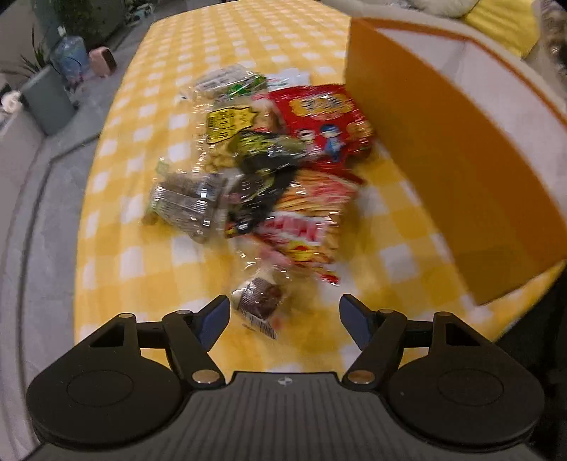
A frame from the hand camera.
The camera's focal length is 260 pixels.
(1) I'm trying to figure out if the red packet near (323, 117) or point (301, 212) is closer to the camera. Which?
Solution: Point (301, 212).
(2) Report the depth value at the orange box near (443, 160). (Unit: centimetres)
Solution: 17.6 cm.
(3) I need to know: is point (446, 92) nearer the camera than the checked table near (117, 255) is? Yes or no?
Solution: Yes.
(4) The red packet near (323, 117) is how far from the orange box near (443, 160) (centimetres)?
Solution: 12.6 cm.
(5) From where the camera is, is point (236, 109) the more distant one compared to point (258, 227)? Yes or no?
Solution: Yes.
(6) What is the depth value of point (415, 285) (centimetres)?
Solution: 19.0 cm.
